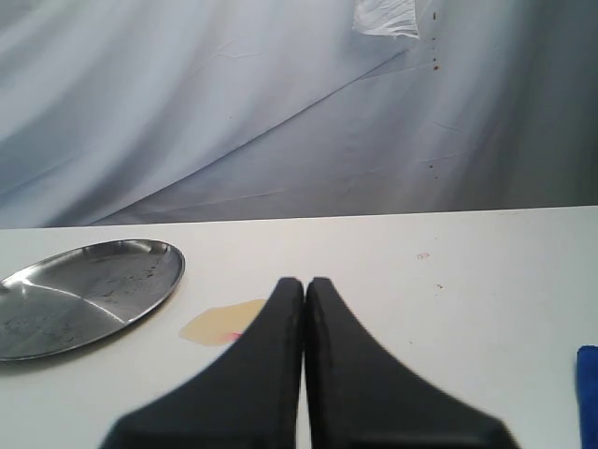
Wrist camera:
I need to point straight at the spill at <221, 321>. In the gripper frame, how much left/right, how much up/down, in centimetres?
8.3 left, then 22.9 down
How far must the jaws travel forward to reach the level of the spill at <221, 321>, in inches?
13.5
